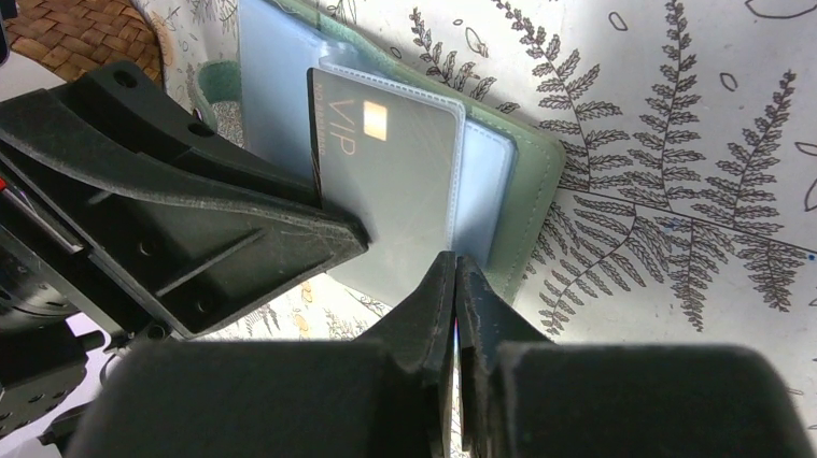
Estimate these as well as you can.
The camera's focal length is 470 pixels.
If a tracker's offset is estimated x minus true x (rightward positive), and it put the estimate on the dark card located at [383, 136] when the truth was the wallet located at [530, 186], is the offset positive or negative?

negative

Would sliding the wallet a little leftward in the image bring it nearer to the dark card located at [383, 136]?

yes

